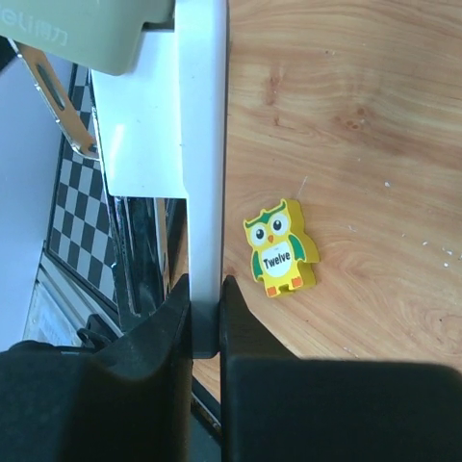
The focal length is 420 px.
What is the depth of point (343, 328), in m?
0.299
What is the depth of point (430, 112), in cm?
26.5
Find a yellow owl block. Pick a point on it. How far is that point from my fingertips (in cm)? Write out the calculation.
Where the fingertips would meet: pixel (210, 283), depth ≈ 14.9 cm
Yellow owl block: pixel (286, 252), depth ≈ 31.7 cm
Forward = object depth - fingertip depth = 31.7 - 14.9 = 16.8 cm
Right of the fingertips ≈ 5.1 cm
Down from the fingertips ≈ -0.1 cm
Total distance = √(forward² + right² + down²) = √(16.8² + 5.1² + (-0.1)²) = 17.6 cm
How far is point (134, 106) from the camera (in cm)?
8.7
